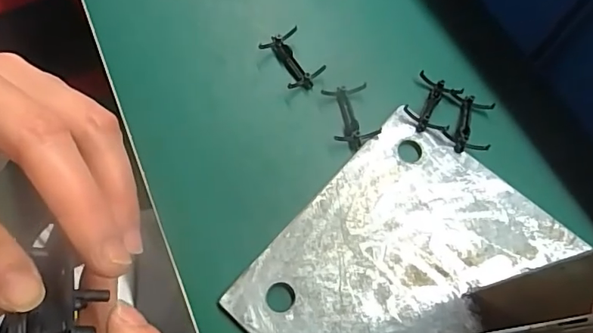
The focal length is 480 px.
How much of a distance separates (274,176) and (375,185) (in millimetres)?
72

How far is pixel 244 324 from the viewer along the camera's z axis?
11.56 inches

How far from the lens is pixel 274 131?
0.36m

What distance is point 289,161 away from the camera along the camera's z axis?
0.35 meters

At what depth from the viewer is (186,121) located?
357 millimetres

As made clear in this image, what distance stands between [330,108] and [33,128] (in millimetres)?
246

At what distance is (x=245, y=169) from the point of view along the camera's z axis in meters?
0.34

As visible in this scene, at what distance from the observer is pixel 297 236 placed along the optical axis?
1.041 feet

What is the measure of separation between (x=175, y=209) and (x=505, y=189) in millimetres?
233

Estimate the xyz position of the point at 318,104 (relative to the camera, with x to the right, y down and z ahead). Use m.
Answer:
(0.017, -0.049, 0.371)

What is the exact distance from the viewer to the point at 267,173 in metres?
0.34

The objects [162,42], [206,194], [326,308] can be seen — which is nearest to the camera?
[326,308]

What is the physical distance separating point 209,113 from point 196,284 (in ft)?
0.42

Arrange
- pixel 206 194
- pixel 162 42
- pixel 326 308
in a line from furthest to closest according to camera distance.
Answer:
1. pixel 162 42
2. pixel 206 194
3. pixel 326 308

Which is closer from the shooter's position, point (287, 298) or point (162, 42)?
point (287, 298)

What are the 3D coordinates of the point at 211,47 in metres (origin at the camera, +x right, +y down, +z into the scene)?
(-0.068, -0.095, 0.382)

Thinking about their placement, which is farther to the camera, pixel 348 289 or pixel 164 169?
pixel 164 169

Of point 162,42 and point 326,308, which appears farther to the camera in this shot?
point 162,42

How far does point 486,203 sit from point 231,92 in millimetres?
205

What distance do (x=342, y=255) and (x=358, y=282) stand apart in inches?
0.79

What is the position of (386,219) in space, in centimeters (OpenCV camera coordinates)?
(6.1, 3.6, 32.6)

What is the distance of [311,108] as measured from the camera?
1.210 ft

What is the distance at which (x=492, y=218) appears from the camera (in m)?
0.33
